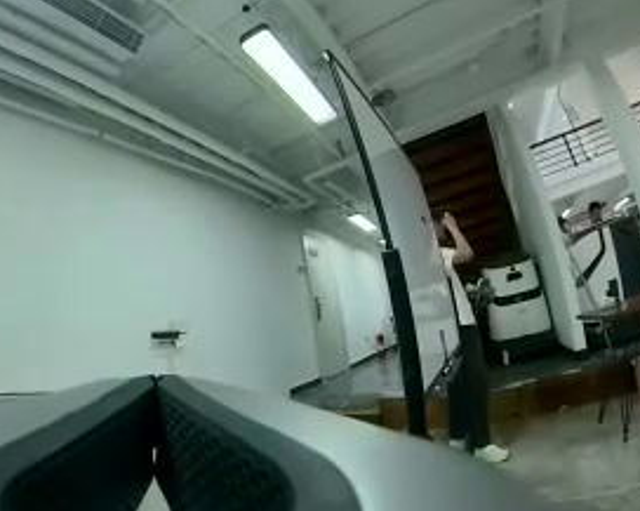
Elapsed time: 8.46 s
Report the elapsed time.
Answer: 8.46 s
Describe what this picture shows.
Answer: A tilted view of a white-walled indoor space with exposed ceiling pipes, where a person stands behind a large whiteboard-like panel near a white and black machine, with part of a gripper in the foreground.
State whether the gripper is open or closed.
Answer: It looks closed.
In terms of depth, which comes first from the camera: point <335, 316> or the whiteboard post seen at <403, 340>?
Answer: whiteboard post seen at <403, 340>
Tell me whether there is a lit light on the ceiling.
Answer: Yes.
